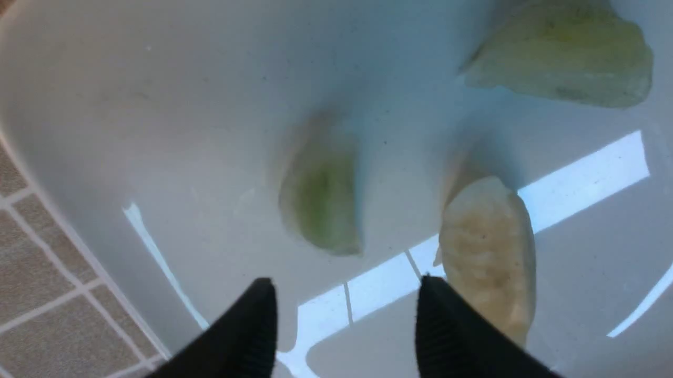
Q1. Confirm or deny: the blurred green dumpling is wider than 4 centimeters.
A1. nope

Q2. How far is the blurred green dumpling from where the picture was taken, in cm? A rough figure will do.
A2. Estimated at 16 centimeters.

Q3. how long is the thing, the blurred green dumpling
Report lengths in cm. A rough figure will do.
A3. Roughly 4 centimeters.

